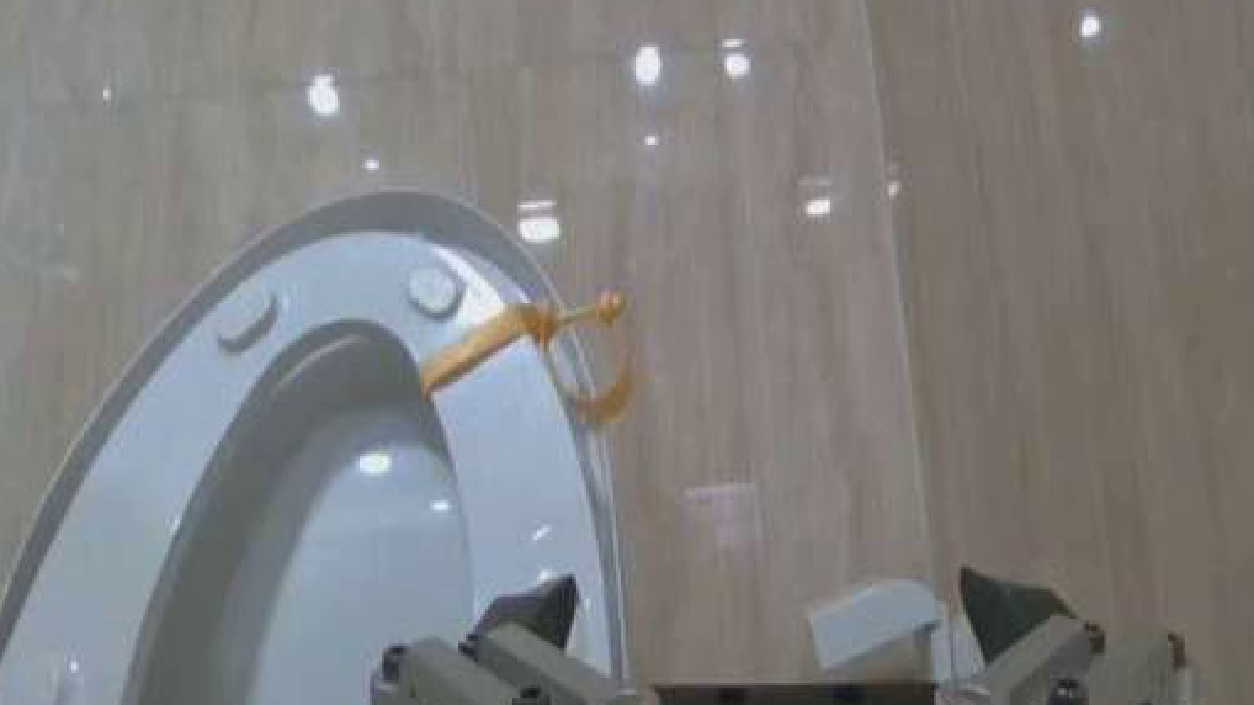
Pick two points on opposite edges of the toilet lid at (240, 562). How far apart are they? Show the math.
Real size ≈ 37.5 cm
Endpoints: (18, 562), (617, 562)
Size in pixels = 617 - 18 = 599 px
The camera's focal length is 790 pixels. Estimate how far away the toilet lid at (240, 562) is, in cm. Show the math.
Depth = focal length * real size / size in pixels = 790 * 37.5 / 599 = 49.5 cm
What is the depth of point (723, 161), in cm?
89.3
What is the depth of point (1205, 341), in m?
0.37
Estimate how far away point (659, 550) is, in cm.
81.4
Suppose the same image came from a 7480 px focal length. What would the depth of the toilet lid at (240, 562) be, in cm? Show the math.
Depth = focal length * real size / size in pixels = 7480 * 37.5 / 599 = 468.3 cm
